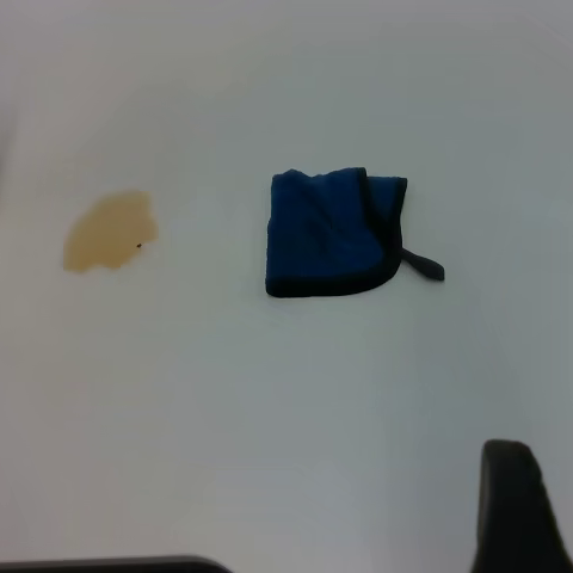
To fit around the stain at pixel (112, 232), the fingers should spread 87 millimetres.
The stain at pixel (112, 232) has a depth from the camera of 598 millimetres.
